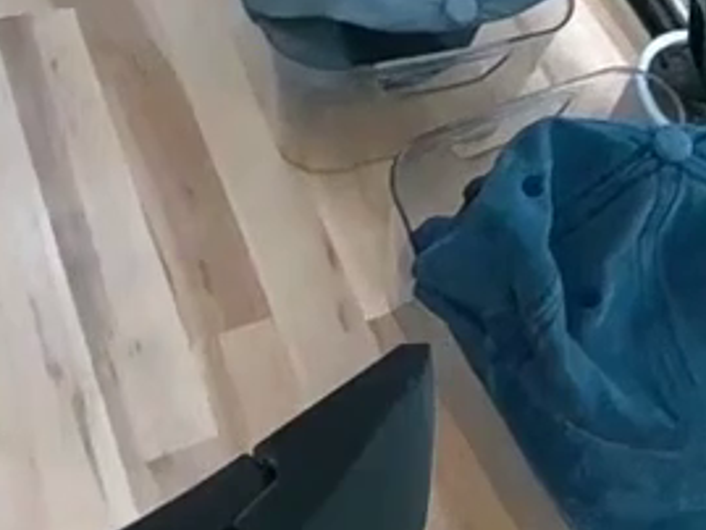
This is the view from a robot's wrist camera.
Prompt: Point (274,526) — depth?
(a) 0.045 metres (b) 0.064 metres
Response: b

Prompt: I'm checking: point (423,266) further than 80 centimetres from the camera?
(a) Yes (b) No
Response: b

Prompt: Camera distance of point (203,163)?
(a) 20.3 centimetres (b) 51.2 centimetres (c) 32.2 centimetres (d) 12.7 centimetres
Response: b

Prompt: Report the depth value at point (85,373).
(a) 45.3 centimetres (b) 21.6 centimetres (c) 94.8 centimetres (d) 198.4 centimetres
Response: a

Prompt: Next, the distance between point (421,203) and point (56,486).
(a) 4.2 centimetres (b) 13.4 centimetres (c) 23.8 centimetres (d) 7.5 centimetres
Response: c

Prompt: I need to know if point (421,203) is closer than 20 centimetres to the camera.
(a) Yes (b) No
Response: b

